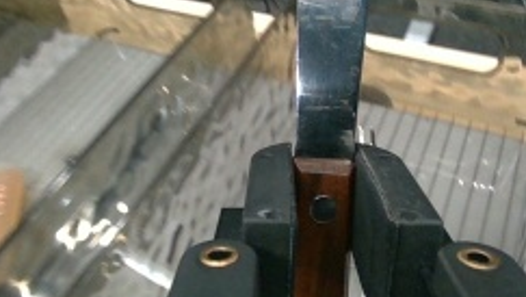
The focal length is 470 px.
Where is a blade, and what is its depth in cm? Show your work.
Position in the image: (323, 33)
Endpoints: (299, 21), (364, 23)
Size in the image = sqrt((364 - 299)^2 + (23 - 21)^2) = 65 px
Physical size: about 1.1 cm
Distance = focal length * physical size / size in the image = 470 * 1.1 / 65 = 8.0 cm
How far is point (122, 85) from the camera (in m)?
0.346
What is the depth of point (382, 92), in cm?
30.7
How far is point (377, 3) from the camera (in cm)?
27.7
